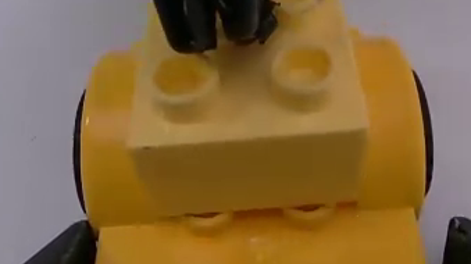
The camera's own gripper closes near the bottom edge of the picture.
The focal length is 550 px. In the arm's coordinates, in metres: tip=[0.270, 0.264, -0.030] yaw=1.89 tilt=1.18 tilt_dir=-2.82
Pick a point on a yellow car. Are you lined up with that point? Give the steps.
Yellow car: at (254, 248)
Going straight down, the gripper lands at: (275, 253)
Gap right in the picture ≈ -0.003 m
Gap up in the picture ≈ -0.002 m
Picture right, in the arm's axes = (cos(yaw), sin(yaw)) = (cos(1.89), sin(1.89)) = (-0.314, 0.949)
Picture up, in the arm's axes = (-sin(yaw), cos(yaw)) = (-0.949, -0.314)
Move = gap right * picture right + gap up * picture up = -0.003 * (-0.314, 0.949) + (-0.002) * (-0.949, -0.314) = (0.003, -0.002) m
New position = tip + move = (0.270, 0.264) + (0.003, -0.002) = (0.273, 0.262) m
Distance to move = sqrt(0.003^2 + (-0.002)^2) = 0.004 m
Lined up (within 0.02 m)? 0.004 < 0.02, so yes
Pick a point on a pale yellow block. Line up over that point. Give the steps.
Pale yellow block: at (249, 131)
Going straight down, the gripper lands at: (275, 253)
Gap right in the picture ≈ -0.003 m
Gap up in the picture ≈ 0.005 m
Picture right, in the arm's axes = (cos(yaw), sin(yaw)) = (cos(1.89), sin(1.89)) = (-0.314, 0.949)
Picture up, in the arm's axes = (-sin(yaw), cos(yaw)) = (-0.949, -0.314)
Move = gap right * picture right + gap up * picture up = -0.003 * (-0.314, 0.949) + 0.005 * (-0.949, -0.314) = (-0.004, -0.004) m
New position = tip + move = (0.270, 0.264) + (-0.004, -0.004) = (0.266, 0.260) m
Distance to move = sqrt((-0.004)^2 + (-0.004)^2) = 0.006 m
Lined up before the move (within 0.02 m)? 0.006 < 0.02, so yes
